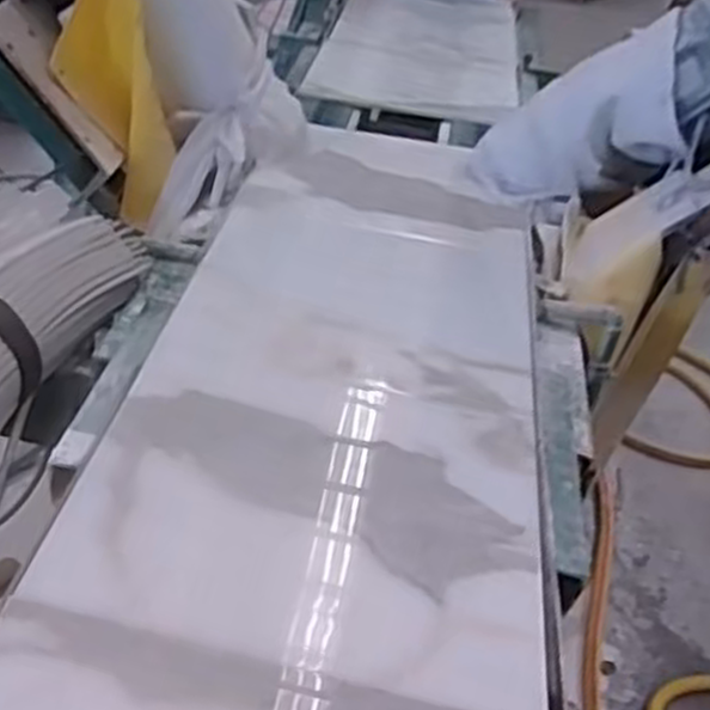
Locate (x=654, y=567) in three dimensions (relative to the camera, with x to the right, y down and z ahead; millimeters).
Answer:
(645, 481, 2144)

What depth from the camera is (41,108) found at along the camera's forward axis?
152.8 centimetres

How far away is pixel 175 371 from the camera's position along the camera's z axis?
107.6 cm

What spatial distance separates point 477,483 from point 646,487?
150.4 cm

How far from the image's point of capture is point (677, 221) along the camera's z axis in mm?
1479

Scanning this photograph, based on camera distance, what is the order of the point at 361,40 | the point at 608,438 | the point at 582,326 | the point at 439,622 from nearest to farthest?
the point at 439,622
the point at 582,326
the point at 608,438
the point at 361,40

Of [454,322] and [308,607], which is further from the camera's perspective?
[454,322]

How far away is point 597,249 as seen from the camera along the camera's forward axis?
1557mm

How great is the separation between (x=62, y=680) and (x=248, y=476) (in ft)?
1.007

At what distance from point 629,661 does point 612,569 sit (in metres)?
0.257

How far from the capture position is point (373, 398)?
1.104 m

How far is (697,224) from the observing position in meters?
1.478

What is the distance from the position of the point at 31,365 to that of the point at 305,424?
435 millimetres

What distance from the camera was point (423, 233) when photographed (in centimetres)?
153.4

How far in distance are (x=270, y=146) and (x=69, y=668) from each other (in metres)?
1.163

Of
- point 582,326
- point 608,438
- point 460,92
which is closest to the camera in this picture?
point 582,326

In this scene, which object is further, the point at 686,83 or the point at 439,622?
the point at 686,83

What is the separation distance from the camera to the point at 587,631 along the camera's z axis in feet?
6.226

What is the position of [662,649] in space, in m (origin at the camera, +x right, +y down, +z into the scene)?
(0.605, 0.598, 1.915)

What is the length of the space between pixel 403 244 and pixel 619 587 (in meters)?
0.982

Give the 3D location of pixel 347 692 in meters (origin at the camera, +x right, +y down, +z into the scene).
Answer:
(-0.004, 0.261, 0.690)

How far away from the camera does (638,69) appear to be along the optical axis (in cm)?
156.3
